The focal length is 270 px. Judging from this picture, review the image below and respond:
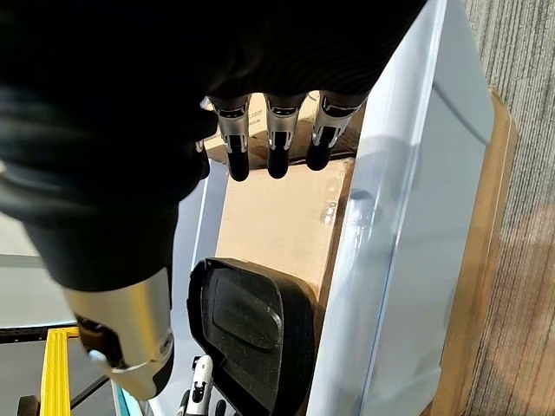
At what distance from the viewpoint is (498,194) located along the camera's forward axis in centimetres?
40.4

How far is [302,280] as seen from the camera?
277 millimetres

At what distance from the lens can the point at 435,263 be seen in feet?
0.94

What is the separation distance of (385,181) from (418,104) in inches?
1.71

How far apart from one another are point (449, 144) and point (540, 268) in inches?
12.80

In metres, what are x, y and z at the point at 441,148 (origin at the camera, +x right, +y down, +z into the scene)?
(0.156, -0.064, 0.241)

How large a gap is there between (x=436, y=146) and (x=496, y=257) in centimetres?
34.3

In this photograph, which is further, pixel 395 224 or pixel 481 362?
pixel 481 362

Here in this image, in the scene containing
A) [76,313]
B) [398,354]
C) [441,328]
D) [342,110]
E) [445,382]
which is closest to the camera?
[76,313]

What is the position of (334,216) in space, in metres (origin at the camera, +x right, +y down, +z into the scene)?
(0.065, -0.005, 0.253)

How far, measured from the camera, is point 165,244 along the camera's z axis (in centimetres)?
6.6

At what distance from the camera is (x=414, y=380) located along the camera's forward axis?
0.972 feet

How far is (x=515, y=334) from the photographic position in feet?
1.39

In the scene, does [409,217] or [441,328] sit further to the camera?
[441,328]

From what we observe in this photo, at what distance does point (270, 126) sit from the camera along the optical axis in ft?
0.46

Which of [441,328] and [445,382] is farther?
[445,382]

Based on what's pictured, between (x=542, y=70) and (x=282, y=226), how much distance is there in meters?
0.49

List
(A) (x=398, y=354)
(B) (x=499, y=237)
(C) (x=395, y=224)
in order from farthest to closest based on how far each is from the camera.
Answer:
(B) (x=499, y=237) → (A) (x=398, y=354) → (C) (x=395, y=224)

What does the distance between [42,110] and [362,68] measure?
7.4 cm

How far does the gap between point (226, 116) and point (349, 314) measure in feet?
0.40

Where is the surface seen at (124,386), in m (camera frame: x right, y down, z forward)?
(-0.042, 0.050, 0.083)

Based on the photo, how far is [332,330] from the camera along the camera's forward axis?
0.512 ft

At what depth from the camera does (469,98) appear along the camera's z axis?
0.26 m
